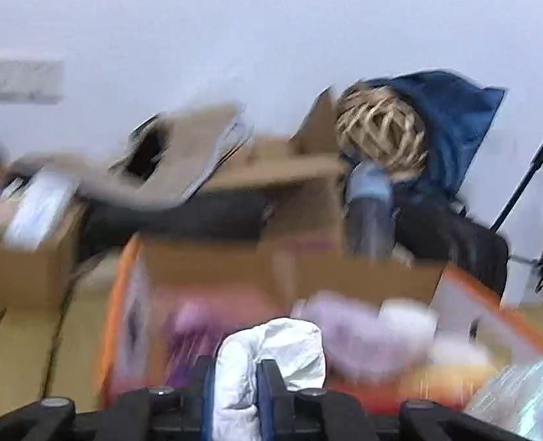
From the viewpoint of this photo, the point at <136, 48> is 36.6 in away.
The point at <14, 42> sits 33.4 in from the camera.
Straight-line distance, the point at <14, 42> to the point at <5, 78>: 3.1 in.
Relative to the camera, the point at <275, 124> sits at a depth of 41.7 in.
